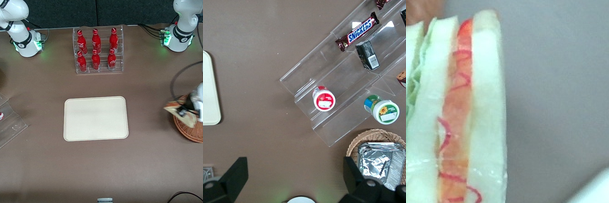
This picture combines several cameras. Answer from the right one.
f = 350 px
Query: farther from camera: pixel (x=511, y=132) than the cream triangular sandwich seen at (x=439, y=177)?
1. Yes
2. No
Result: 1
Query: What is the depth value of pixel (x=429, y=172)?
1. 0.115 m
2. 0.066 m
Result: 1
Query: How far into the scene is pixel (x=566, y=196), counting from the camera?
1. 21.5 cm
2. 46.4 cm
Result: 2
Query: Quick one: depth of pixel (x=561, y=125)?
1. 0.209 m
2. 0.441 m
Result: 2
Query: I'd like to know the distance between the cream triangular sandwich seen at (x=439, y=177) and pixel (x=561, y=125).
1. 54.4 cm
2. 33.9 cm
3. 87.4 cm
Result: 2
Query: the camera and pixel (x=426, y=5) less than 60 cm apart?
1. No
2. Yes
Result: 2
